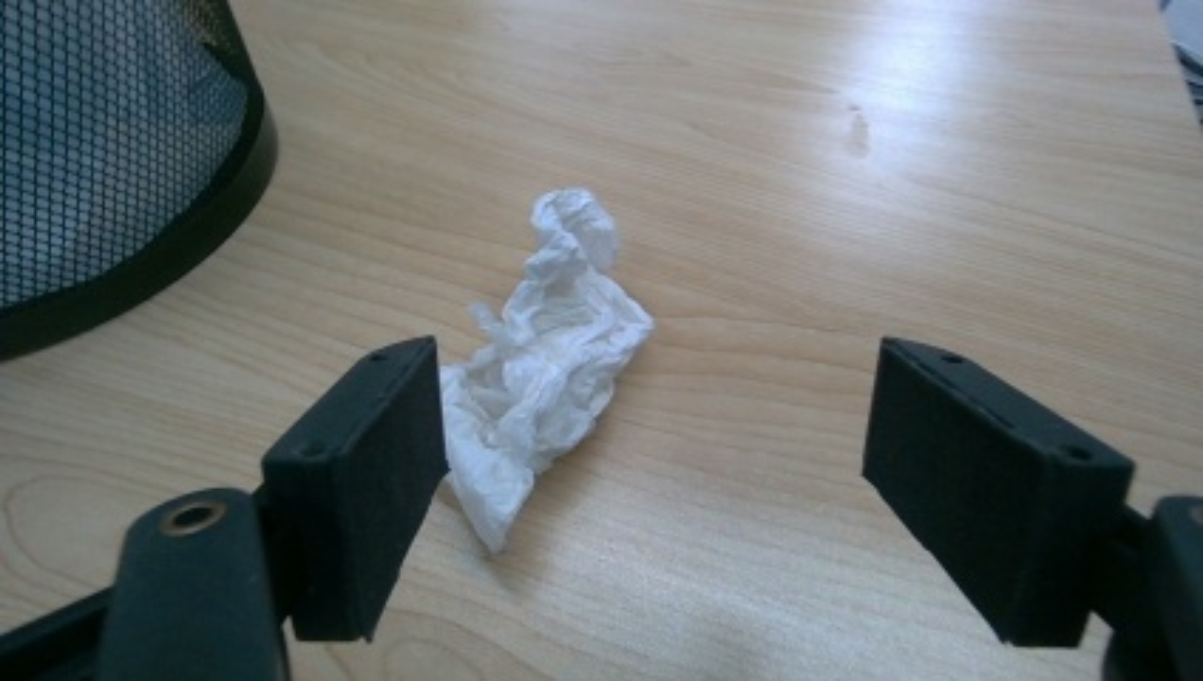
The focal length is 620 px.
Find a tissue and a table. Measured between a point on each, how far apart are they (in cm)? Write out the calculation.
Tissue: pixel (549, 347), depth ≈ 17.5 cm
Table: pixel (878, 171), depth ≈ 24.8 cm
Gap across the image ≈ 14.5 cm
Depth gap = 24.8 - 17.5 = 7.3 cm
Total distance = sqrt(gap across the image^2 + depth gap^2) = sqrt(14.5^2 + 7.3^2) = 16.2 cm
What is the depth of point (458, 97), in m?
0.287
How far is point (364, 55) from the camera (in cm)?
31.3
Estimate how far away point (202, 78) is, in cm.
22.6
